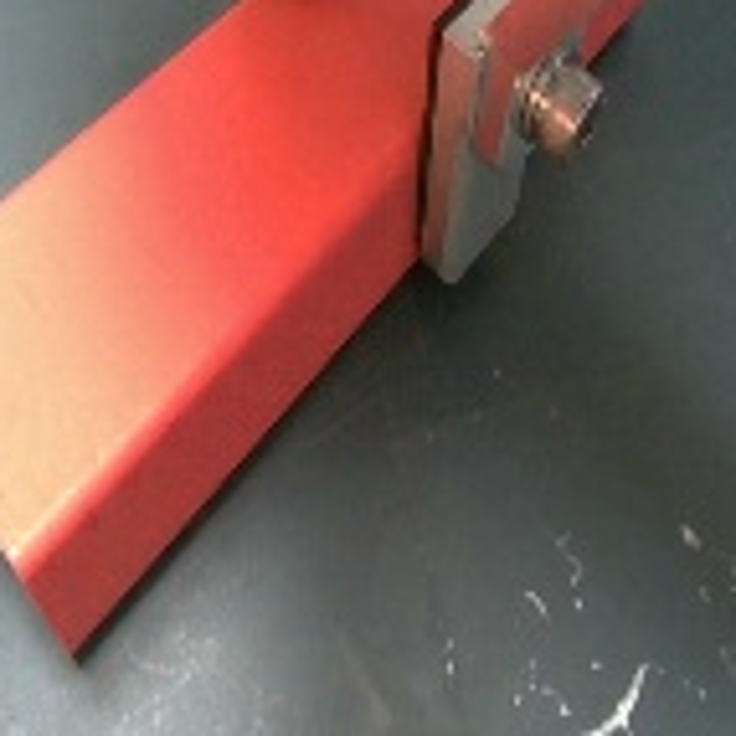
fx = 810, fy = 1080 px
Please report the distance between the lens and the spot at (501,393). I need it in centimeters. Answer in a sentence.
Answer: Relative to the camera, the spot at (501,393) sits at a depth of 14.0 centimeters.
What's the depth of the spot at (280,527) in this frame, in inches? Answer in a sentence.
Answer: The z-distance from the camera to the spot at (280,527) is 5.0 inches.
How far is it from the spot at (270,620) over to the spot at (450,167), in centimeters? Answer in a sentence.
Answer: Measured point to point, the spot at (270,620) and the spot at (450,167) are 5.8 centimeters apart.
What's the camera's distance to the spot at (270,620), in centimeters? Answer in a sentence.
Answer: In this image, the depth of the spot at (270,620) is roughly 12.3 centimeters.
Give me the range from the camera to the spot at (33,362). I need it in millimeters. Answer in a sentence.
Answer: The camera sees the spot at (33,362) at a depth of 109 millimeters.
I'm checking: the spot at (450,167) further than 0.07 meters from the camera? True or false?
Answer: True.
